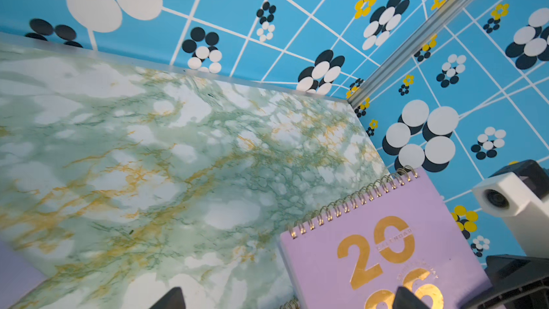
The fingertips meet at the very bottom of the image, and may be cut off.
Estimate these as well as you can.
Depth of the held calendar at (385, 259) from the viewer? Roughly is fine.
19 centimetres
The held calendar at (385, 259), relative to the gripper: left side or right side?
right
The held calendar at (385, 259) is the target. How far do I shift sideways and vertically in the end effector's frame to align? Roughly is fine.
right by 9 centimetres and down by 6 centimetres
